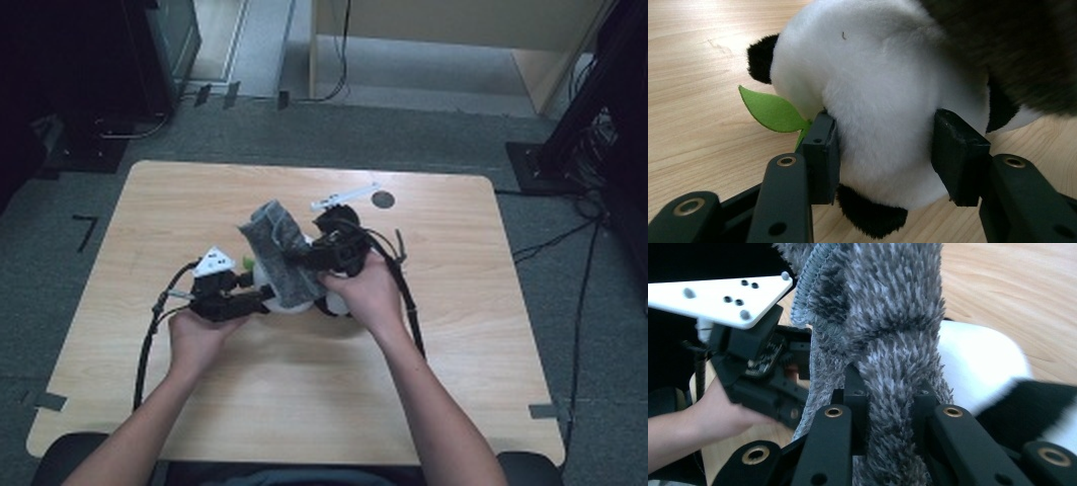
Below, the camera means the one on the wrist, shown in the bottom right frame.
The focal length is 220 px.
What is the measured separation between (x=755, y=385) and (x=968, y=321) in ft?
0.823

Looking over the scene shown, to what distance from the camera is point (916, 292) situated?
7.4 cm

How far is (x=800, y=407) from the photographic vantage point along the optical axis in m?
0.163

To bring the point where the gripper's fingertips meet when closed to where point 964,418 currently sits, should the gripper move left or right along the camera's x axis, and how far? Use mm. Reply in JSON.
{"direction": "right", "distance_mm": 23}

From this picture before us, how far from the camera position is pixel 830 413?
0.240 ft

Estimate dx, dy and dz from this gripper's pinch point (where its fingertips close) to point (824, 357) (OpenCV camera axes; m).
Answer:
(-0.029, -0.010, 0.007)

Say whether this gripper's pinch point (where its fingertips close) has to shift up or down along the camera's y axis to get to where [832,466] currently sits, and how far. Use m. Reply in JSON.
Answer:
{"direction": "down", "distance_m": 0.017}

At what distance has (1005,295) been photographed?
276mm

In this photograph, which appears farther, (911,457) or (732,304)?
(732,304)

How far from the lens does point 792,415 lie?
0.157 m

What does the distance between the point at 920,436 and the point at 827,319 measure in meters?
0.063

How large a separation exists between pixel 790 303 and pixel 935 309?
39.6cm

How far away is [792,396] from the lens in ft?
0.536

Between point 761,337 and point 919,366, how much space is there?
11.1 centimetres

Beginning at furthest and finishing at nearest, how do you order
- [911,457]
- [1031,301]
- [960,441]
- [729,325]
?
[1031,301], [729,325], [911,457], [960,441]

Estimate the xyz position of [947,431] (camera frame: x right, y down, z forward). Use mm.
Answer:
(25, 19, 63)

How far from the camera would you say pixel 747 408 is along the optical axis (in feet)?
0.547

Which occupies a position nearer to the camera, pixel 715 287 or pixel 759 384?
pixel 715 287

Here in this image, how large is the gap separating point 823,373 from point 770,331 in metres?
0.064

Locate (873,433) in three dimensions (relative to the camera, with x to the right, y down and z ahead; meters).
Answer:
(0.004, 0.025, 0.079)

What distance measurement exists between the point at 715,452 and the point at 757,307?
0.287 meters

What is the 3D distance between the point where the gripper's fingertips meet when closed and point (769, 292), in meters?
0.096

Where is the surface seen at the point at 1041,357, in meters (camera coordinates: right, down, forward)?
(0.187, -0.007, 0.228)

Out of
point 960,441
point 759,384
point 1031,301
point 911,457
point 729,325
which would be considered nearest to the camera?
point 960,441

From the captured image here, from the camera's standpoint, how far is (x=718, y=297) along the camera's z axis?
0.133m

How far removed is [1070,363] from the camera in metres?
0.216

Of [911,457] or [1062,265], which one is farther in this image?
[1062,265]
